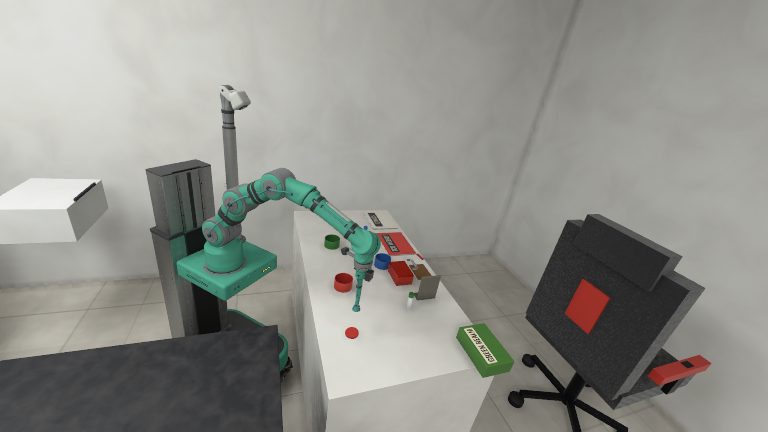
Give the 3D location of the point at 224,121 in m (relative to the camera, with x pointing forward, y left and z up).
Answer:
(1.311, 0.665, 0.394)

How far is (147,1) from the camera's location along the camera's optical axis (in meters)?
1.73

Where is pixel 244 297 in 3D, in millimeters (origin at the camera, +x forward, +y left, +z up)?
(2402, 1066, -623)

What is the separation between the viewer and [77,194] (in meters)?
1.59

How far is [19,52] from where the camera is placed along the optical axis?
1.66 m

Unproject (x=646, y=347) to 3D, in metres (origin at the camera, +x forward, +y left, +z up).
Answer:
(1.264, -1.055, -0.529)

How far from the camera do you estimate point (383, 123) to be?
2476 mm

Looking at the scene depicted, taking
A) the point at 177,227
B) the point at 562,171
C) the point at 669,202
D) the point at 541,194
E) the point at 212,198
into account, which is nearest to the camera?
the point at 177,227

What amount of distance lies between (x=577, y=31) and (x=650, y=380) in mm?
2523

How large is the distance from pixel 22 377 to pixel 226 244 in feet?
2.14

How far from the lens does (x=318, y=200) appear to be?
1082 mm

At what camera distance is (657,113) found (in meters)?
2.04

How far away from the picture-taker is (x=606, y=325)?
1.41 meters

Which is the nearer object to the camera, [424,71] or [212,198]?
[212,198]

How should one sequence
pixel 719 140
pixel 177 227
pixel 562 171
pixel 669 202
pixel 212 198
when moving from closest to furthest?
pixel 177 227 → pixel 212 198 → pixel 719 140 → pixel 669 202 → pixel 562 171

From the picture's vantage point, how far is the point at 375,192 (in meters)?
2.74

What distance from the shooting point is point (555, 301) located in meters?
1.66

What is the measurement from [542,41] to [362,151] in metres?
1.74

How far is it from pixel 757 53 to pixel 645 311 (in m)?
1.54

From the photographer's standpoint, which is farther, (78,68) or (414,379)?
(78,68)

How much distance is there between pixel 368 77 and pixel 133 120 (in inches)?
60.51

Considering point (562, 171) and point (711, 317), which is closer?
point (711, 317)

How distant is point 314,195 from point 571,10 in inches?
109.84
